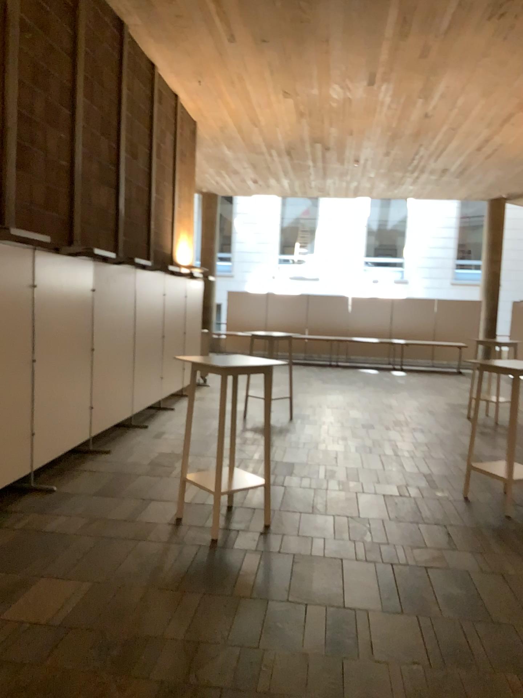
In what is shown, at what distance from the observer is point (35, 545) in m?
3.64

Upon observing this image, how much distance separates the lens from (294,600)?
3152 mm

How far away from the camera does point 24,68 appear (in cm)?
467

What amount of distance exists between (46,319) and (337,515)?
282 centimetres

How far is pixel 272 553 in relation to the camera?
147 inches

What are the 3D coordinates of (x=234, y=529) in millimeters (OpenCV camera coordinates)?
(-182, 1300, 4062)

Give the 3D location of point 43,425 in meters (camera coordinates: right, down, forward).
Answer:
(-1.80, 0.70, 4.87)

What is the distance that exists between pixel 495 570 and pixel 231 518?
1.78 metres

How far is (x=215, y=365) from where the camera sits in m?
4.02

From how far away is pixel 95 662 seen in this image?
2.53 metres

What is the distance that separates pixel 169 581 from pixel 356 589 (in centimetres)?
106

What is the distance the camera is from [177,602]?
10.0 feet

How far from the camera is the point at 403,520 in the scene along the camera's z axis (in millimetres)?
4402

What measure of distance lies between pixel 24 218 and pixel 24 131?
2.26ft

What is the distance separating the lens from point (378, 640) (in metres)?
2.80

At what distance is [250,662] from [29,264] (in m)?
3.35

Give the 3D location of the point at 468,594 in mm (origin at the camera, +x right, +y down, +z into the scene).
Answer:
(1184, 1438, 3332)
